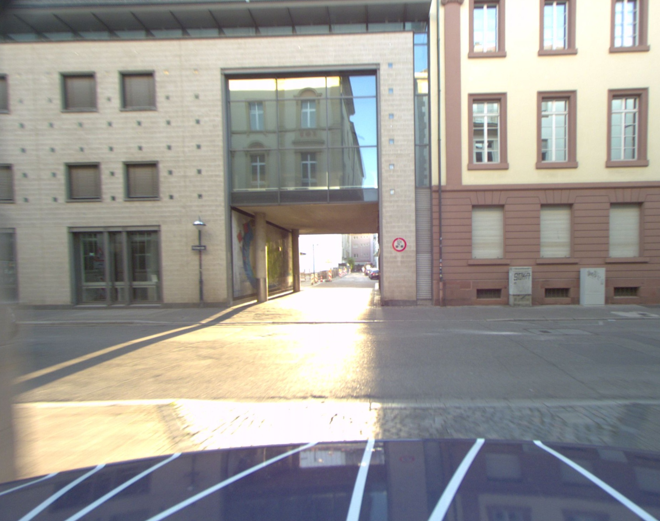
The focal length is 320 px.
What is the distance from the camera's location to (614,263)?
11311 millimetres

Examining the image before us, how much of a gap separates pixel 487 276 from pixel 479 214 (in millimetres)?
2542

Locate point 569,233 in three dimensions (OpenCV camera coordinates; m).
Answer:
(9.56, -1.10, 11.84)

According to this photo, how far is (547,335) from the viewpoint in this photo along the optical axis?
310 inches

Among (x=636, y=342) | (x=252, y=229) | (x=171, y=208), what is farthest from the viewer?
(x=252, y=229)

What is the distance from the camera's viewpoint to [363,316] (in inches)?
458

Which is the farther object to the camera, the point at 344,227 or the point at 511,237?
the point at 344,227

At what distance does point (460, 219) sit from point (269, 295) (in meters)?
11.0

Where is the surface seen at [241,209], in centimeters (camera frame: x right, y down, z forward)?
(-366, -211, 1443)

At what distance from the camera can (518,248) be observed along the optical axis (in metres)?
11.9

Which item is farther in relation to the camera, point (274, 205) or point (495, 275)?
point (274, 205)

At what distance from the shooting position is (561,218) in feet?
39.0

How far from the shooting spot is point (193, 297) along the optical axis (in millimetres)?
13959

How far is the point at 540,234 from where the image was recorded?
1192cm

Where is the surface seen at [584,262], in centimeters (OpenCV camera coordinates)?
(997, 6, 1153)

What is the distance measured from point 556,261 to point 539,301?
71.0 inches

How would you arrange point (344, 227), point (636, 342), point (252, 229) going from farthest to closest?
point (344, 227) > point (252, 229) > point (636, 342)

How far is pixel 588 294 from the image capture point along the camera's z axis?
11127mm

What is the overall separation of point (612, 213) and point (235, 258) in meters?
15.5

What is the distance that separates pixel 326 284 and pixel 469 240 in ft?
72.0

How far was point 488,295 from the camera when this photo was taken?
12.2 meters

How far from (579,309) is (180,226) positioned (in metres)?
16.0

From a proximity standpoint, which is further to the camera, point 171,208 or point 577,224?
point 171,208
